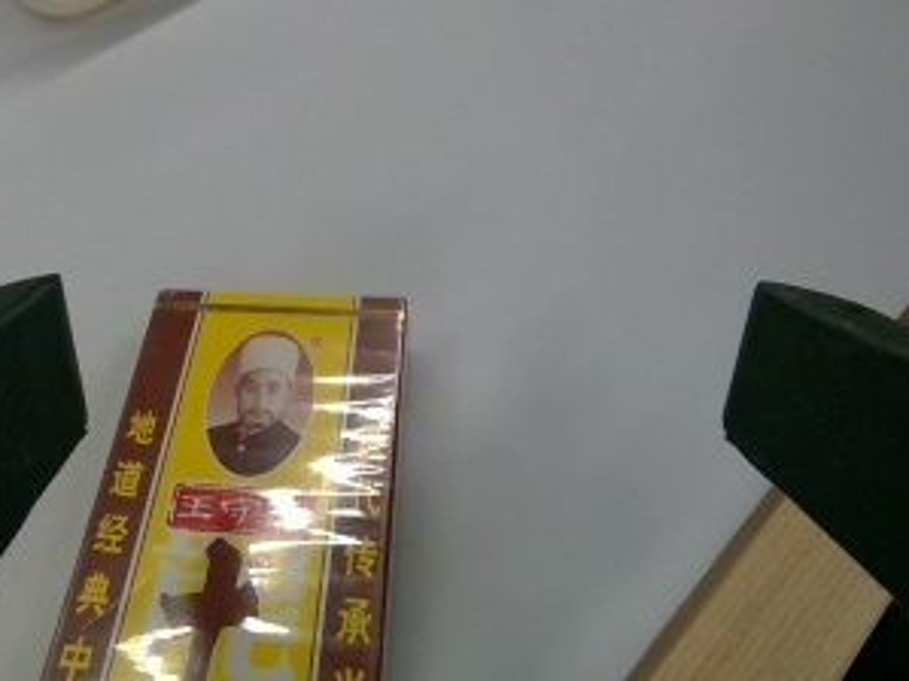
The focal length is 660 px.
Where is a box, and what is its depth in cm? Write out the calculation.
Position in the image: (232, 576)
Endpoints: (102, 481), (390, 500)
Apparent size = √((390 - 102)² + (500 - 481)²) = 289 px
Physical size ≈ 5.6 cm
Depth = focal length × physical size / apparent size = 660 × 5.6 / 289 = 12.8 cm
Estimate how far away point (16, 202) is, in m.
0.209
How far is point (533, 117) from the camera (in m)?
0.213
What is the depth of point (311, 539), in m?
0.121
